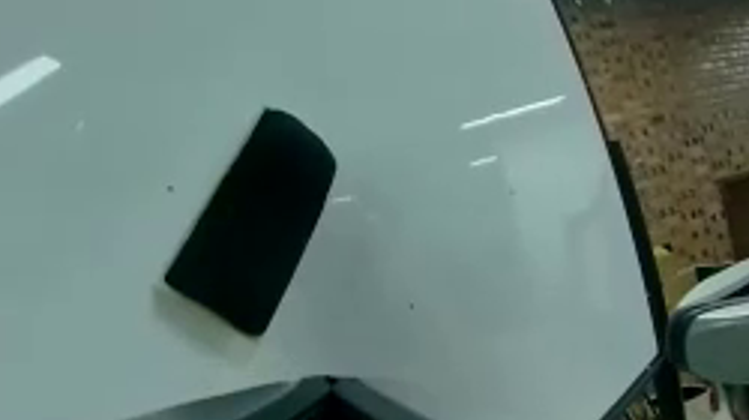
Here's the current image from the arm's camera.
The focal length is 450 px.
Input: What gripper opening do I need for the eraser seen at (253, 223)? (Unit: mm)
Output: 64
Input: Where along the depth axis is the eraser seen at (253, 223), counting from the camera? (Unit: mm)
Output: 245
